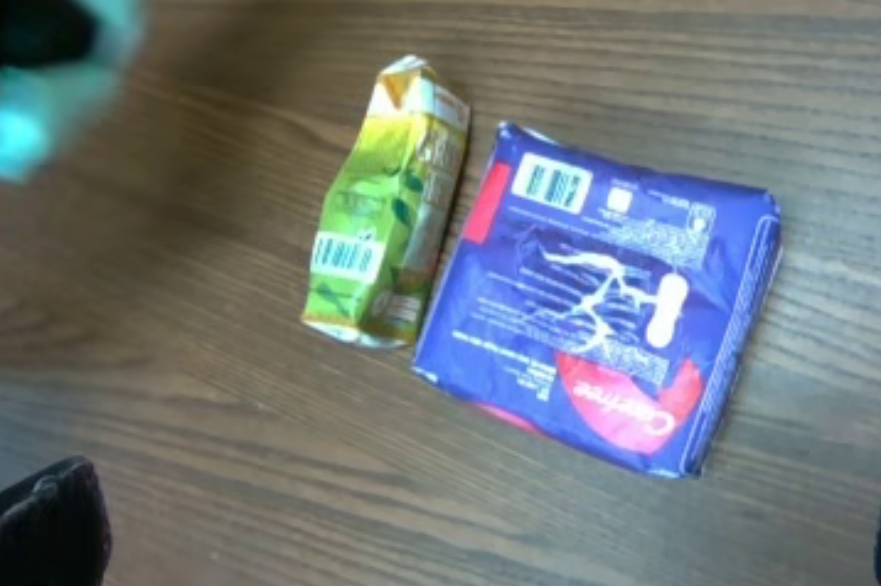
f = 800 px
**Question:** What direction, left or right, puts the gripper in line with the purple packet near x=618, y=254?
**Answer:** That's right.

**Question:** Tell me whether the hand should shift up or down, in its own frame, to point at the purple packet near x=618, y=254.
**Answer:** You'd move down.

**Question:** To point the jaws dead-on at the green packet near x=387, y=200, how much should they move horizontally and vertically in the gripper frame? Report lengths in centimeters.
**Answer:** Shift 4.9 centimeters to the left and 8.1 centimeters down.

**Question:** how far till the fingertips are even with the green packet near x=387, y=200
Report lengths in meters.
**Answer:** 0.273 meters.

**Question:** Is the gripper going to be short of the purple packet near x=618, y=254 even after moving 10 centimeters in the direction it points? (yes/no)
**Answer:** Yes

